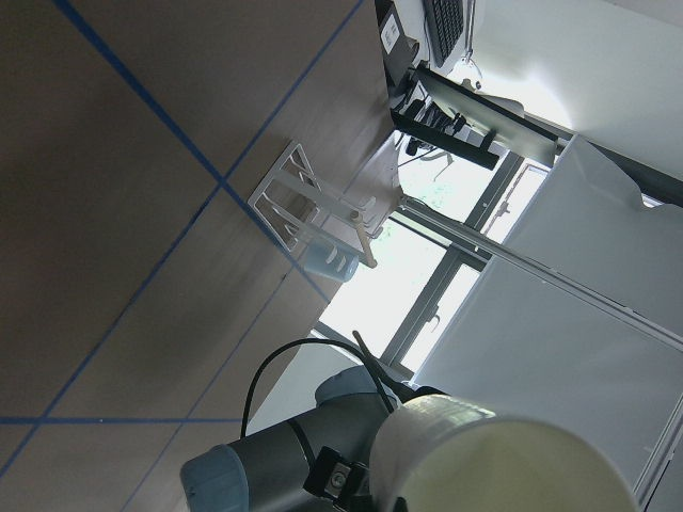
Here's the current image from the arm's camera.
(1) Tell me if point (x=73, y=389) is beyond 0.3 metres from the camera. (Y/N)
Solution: Y
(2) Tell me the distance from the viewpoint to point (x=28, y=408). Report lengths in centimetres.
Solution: Somewhere near 60.3 centimetres.
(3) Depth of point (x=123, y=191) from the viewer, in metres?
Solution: It's 0.557 metres away.
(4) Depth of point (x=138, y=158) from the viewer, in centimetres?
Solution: I'd say 55.1 centimetres.
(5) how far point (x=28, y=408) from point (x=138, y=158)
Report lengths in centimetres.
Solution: approx 33.7 centimetres
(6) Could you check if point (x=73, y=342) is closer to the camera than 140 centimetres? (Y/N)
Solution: Y
